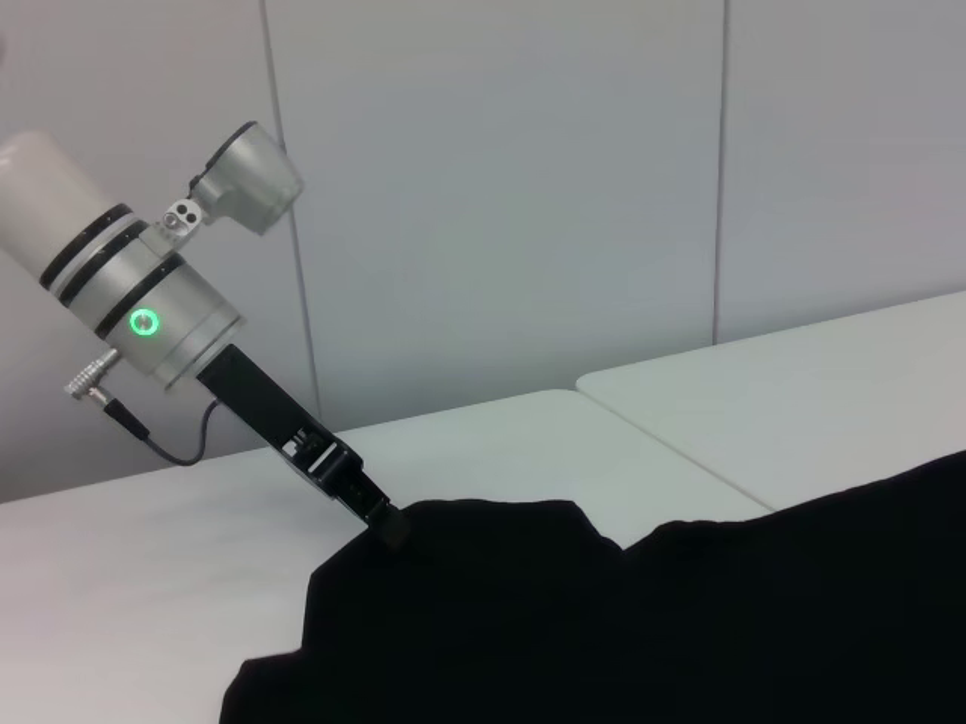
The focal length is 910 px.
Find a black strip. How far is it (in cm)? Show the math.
Location: (112, 214)
Opposite edges: (40, 283), (125, 203)
Apparent size = √((125 - 40)² + (283 - 203)²) = 117 px
Physical size ≈ 5.3 cm
Distance from the camera = focal length · physical size / apparent size = 910 · 5.3 / 117 = 41.2 cm
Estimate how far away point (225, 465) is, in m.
0.700
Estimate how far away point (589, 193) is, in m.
0.830
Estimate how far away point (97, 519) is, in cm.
62.8
